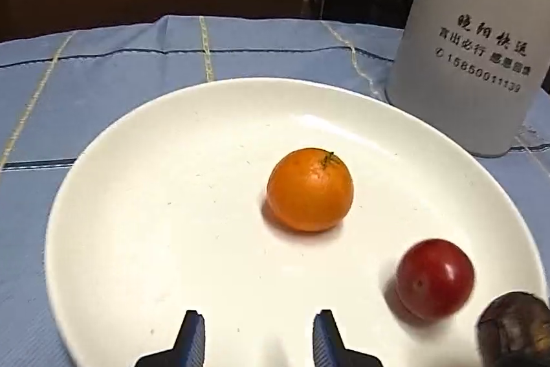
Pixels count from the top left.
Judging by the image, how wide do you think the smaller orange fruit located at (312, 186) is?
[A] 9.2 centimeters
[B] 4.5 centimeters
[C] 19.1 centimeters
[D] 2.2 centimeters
B
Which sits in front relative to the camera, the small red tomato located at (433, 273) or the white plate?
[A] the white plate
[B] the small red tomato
B
